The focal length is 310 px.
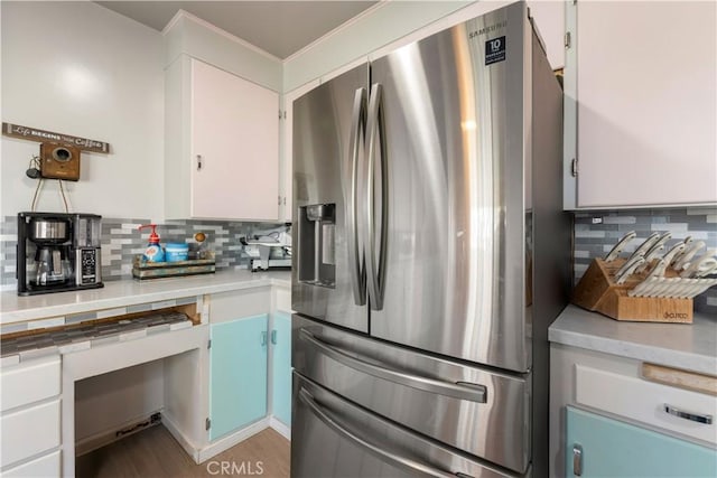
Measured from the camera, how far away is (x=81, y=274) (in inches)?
57.8

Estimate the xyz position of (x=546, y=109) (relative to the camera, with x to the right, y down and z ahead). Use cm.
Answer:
(55, -38, 92)

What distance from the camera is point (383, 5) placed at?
164 cm

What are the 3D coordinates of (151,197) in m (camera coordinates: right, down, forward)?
(-1.25, -0.25, 1.89)

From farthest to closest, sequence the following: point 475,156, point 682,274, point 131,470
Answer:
point 131,470
point 682,274
point 475,156

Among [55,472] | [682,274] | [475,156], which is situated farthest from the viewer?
[55,472]

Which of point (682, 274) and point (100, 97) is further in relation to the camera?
point (100, 97)

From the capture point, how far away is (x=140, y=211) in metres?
1.85

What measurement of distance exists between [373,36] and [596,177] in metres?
1.30

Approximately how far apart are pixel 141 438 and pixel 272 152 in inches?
74.6

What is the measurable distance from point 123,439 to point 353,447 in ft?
5.17

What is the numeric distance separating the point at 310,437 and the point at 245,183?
1468 mm

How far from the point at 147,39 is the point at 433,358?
7.68 feet

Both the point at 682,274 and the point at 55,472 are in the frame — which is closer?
the point at 682,274

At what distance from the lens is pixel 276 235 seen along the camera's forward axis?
2346 millimetres

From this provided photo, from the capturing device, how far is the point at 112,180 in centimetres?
174

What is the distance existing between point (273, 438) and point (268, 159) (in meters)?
1.72

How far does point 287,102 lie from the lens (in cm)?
219

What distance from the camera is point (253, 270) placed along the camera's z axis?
2100mm

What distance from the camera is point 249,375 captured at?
175cm

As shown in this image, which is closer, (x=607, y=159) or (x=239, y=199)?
(x=607, y=159)

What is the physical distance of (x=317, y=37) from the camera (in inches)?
76.5

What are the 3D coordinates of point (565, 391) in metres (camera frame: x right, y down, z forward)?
(0.59, 0.43, 0.89)
